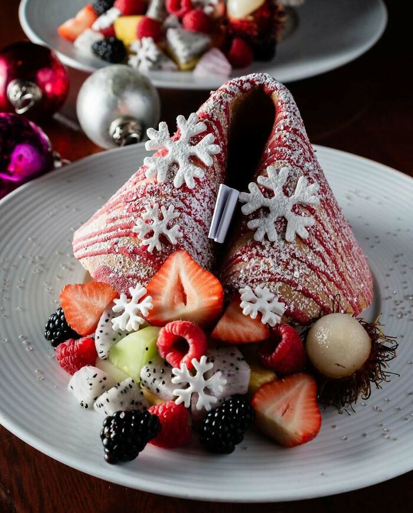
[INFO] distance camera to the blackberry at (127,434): 46 cm
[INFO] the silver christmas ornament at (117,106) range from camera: 69 cm
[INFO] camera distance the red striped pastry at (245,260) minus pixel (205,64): -26 cm
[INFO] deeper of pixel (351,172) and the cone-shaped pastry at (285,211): pixel (351,172)
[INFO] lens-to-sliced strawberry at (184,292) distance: 51 cm
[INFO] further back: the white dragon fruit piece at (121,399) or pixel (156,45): pixel (156,45)
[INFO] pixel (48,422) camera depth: 48 cm
